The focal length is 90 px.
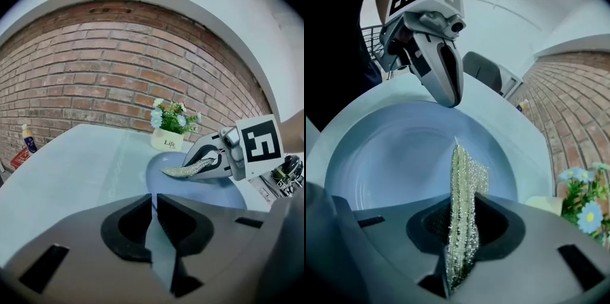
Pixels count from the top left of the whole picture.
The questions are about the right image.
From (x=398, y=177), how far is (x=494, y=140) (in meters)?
0.146

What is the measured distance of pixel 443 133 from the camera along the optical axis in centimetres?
14.4

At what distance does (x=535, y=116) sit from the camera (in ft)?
1.592

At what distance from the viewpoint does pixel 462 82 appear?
0.404 feet

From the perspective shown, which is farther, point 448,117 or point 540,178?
point 540,178

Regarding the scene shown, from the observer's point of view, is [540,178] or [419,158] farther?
[540,178]

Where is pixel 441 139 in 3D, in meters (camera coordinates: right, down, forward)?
(-0.027, -0.019, 0.141)

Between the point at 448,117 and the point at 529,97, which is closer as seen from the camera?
the point at 448,117

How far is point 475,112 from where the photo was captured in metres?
0.206

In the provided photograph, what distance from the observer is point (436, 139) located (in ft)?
0.455

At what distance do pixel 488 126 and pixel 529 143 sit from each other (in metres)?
0.166

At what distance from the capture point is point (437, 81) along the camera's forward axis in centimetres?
8.7

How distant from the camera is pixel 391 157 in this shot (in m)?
0.107

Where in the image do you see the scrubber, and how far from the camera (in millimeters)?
(463, 173), 99 millimeters

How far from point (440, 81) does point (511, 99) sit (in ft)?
5.751

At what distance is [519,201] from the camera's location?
0.463ft

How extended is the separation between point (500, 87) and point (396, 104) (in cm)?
83.1

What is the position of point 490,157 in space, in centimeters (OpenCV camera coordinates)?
(5.4, 0.9, 14.1)
